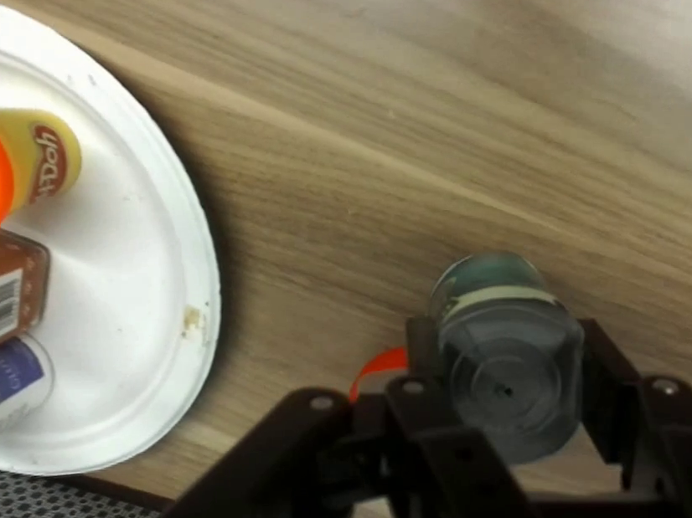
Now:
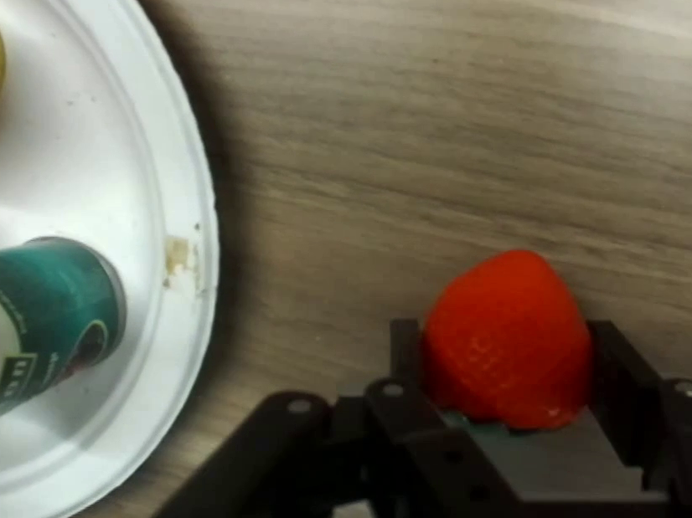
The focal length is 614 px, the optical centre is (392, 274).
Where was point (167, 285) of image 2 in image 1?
[184, 335]
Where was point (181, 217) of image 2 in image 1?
[197, 296]
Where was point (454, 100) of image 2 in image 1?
[385, 236]
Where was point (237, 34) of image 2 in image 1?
[244, 172]
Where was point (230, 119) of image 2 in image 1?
[234, 225]
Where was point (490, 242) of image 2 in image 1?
[401, 328]
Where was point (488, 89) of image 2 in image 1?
[408, 233]
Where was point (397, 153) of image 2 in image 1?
[345, 264]
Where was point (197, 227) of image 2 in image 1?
[207, 303]
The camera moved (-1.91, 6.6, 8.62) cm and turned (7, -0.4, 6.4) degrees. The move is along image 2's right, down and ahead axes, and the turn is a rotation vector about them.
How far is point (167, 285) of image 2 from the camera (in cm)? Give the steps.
In image 1: (184, 335)
Lens distortion: small
Without the rotation = (184, 335) rotated by (-7, 0.4, -6.4) degrees = (197, 435)
Disparity in y = 435 - 285 = 150 px
Pixels from centre = 435 - 274 = 161 px
Depth = (focal length * move down - pixels from centre * move ahead) / disparity = (614 * 6.6 - 161 * 8.62) / 150 = (4052.4 - 1387.82) / 150 = 2664.58 / 150 = 17.8 cm
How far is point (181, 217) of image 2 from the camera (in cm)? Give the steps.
In image 1: (197, 296)
Lens distortion: small
Without the rotation = (197, 296) rotated by (-7, 0.4, -6.4) degrees = (207, 393)
Disparity in y = 393 - 217 = 176 px
Pixels from centre = 393 - 274 = 119 px
Depth = (focal length * move down - pixels from centre * move ahead) / disparity = (614 * 6.6 - 119 * 8.62) / 176 = (4052.4 - 1025.78) / 176 = 3026.62 / 176 = 17.2 cm
